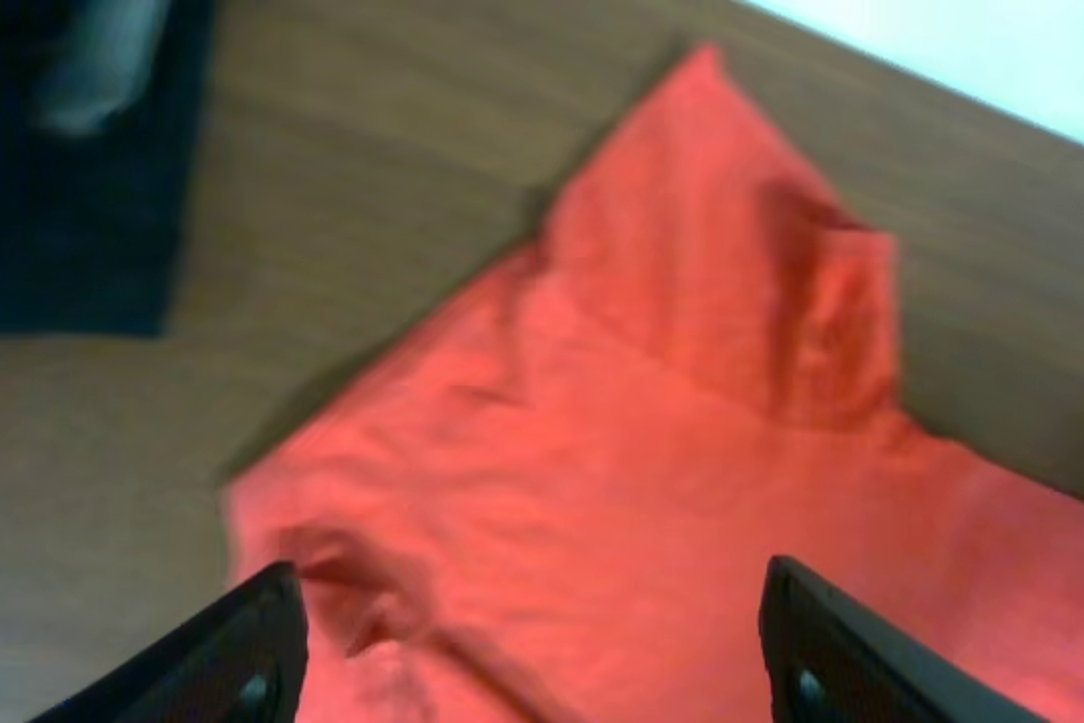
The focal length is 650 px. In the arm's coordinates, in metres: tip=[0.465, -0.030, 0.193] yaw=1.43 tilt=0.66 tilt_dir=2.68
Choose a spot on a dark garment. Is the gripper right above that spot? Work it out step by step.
Dark garment: pixel (47, 260)
Where the gripper would land: (428, 510)
Gap right in the image ≈ -0.145 m
Gap up in the image ≈ 0.092 m
Image right, in the arm's axes = (cos(yaw), sin(yaw)) = (cos(1.43), sin(1.43)) = (0.140, 0.990)
Image up, in the arm's axes = (-sin(yaw), cos(yaw)) = (-0.990, 0.140)
Move = gap right * image right + gap up * image up = -0.145 * (0.140, 0.990) + 0.092 * (-0.990, 0.140) = (-0.111, -0.131) m
Goal = tip + move = (0.465, -0.030) + (-0.111, -0.131) = (0.354, -0.161) m
Length of the move = sqrt((-0.111)^2 + (-0.131)^2) = 0.172 m
Lined up (within 0.02 m)? 0.172 >= 0.02, so no
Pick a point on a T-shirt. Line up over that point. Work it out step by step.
T-shirt: pixel (631, 430)
Where the gripper would land: (428, 510)
Gap right in the image ≈ 0.096 m
Gap up in the image ≈ 0.037 m
Image right, in the arm's axes = (cos(yaw), sin(yaw)) = (cos(1.43), sin(1.43)) = (0.140, 0.990)
Image up, in the arm's axes = (-sin(yaw), cos(yaw)) = (-0.990, 0.140)
Move = gap right * image right + gap up * image up = 0.096 * (0.140, 0.990) + 0.037 * (-0.990, 0.140) = (-0.023, 0.100) m
Goal = tip + move = (0.465, -0.030) + (-0.023, 0.100) = (0.442, 0.070) m
Length of the move = sqrt((-0.023)^2 + 0.100^2) = 0.103 m
Lined up already (within 0.02 m)? 0.103 >= 0.02, so no
